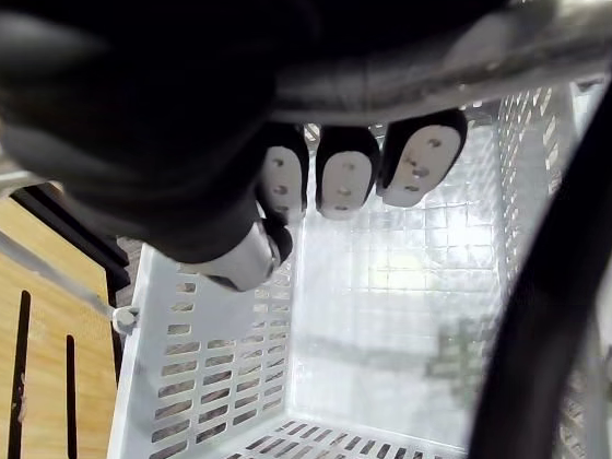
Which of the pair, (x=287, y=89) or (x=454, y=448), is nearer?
(x=287, y=89)

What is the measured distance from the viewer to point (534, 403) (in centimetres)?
7.0

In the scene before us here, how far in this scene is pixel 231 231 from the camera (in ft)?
0.267

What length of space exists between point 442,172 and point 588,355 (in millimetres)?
89

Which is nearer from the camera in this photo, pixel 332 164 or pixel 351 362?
pixel 332 164

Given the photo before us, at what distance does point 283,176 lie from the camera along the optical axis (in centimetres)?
9.7

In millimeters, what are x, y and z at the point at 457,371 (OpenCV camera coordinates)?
(131, 124, 299)

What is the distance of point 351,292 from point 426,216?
0.107 metres

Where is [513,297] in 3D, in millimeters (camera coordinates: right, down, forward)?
(46, 15, 77)

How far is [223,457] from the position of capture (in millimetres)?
257

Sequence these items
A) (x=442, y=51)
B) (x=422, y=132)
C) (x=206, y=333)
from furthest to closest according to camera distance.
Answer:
(x=206, y=333) > (x=422, y=132) > (x=442, y=51)

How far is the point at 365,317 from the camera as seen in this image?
34.0 centimetres

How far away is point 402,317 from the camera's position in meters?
0.326

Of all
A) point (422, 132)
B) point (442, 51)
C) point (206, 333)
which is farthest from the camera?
point (206, 333)

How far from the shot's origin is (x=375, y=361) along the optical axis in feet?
1.069

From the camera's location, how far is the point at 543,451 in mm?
71

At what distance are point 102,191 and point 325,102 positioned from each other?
0.047m

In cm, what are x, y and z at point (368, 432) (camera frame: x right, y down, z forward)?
(5.7, 18.4, 30.4)

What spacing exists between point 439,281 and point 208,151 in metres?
0.305

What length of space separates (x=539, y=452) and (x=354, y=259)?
285mm

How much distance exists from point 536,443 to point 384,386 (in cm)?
26.9

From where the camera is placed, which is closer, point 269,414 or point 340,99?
point 340,99

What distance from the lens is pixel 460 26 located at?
0.056 metres
